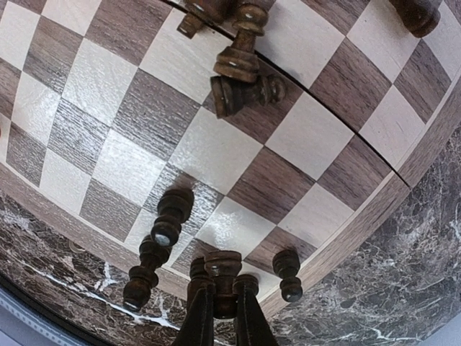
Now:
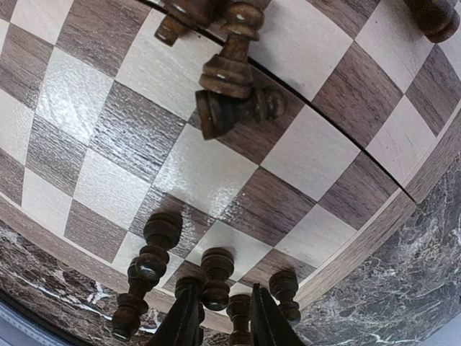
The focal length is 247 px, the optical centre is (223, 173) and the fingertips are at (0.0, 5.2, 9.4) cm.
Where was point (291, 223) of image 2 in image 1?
[292, 200]
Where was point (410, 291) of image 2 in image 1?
[410, 284]
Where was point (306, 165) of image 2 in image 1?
[305, 146]
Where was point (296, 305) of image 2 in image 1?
[298, 281]
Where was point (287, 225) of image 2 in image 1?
[289, 203]
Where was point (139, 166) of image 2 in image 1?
[156, 145]
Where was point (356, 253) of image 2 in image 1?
[355, 234]
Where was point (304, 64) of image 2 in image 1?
[302, 57]
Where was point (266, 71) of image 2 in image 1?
[270, 62]
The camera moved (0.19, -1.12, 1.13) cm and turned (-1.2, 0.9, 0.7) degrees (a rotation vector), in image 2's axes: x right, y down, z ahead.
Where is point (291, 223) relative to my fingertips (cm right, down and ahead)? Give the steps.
Match in image 1: (292, 200)
Lens distortion: small
Corrected for the turn = (292, 200) rotated by (1.2, -0.9, -0.7) degrees = (288, 194)
Disparity in y = 194 - 223 = -29 px
Pixels from centre = 194 - 173 = 21 px
Depth = (focal length · move down - pixels from centre · move ahead) / disparity = (247 · (-1.12) - 21 · 1.13) / (-29) = (-276.64 - 23.73) / (-29) = -300.37 / (-29) = 10.4 cm
Right of the camera ≈ 3.0 cm
Down from the camera ≈ 2.2 cm
From the fingertips = (right, down, depth) - fingertips = (3.0, 2.2, 10.4) - (0.0, 5.2, 9.4) = (3.0, -3.0, 1.0) cm
Between the fingers? no
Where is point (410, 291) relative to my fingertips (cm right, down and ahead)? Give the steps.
Match in image 1: (410, 284)
Lens distortion: too large to triangulate
Estimated depth ≈ 17.5 cm
Right of the camera ≈ 18.4 cm
Down from the camera ≈ 11.6 cm
From the fingertips = (right, down, depth) - fingertips = (18.4, 11.6, 17.5) - (0.0, 5.2, 9.4) = (18.4, 6.4, 8.1) cm
Between the fingers? no
